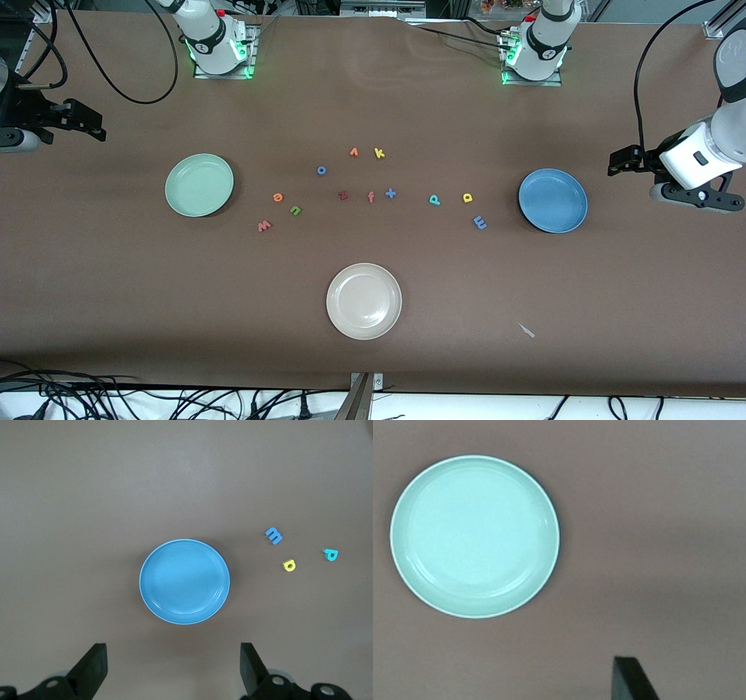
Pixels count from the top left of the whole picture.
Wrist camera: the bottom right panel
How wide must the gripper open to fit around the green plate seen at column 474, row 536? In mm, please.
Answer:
199 mm, roughly.
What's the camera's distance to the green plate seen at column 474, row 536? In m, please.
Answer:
The camera is 0.582 m from the green plate seen at column 474, row 536.
